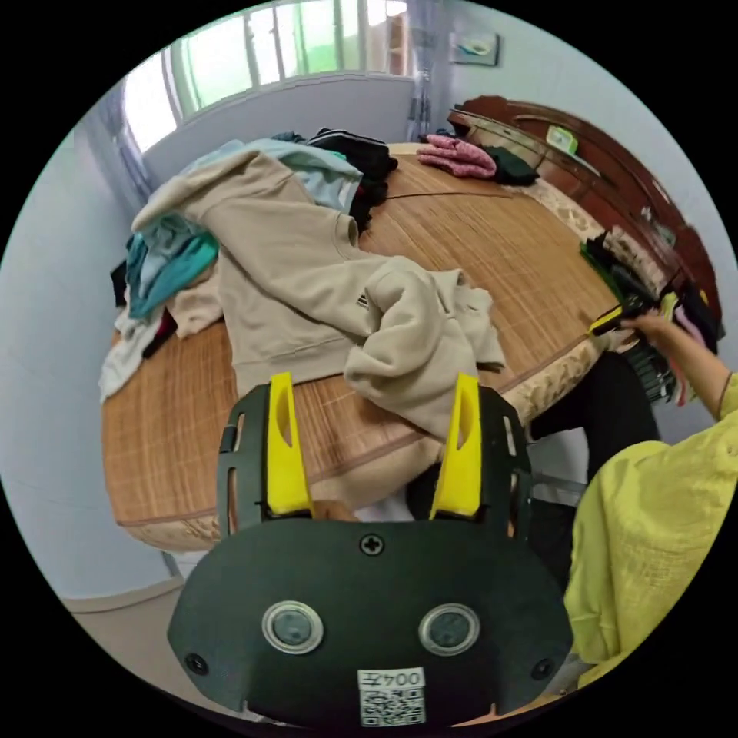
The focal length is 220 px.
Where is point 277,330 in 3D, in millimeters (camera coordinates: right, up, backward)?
(-207, 99, -450)

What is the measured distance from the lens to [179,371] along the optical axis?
0.482 m

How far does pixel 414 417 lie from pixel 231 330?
0.474 m

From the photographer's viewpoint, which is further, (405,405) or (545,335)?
(545,335)

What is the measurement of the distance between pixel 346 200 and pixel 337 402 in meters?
0.614

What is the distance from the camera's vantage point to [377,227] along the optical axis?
656mm

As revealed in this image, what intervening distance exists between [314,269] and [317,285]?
0.176 feet

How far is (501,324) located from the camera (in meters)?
0.494

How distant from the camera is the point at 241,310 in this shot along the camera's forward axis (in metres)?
0.459

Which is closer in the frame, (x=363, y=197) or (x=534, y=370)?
(x=534, y=370)

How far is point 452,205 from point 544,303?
57.2 centimetres

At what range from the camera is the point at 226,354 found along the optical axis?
19.54 inches

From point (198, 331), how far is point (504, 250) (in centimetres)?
104.5

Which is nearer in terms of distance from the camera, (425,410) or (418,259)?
(425,410)

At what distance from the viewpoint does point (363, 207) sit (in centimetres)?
63.0

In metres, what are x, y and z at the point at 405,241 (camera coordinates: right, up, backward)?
(0.111, 0.435, -0.623)

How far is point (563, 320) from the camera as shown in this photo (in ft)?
1.624

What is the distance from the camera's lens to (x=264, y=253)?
0.403m

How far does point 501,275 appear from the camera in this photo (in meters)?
0.561

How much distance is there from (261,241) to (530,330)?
707 millimetres

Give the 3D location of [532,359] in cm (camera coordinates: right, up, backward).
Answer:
(40.4, 4.1, -45.6)
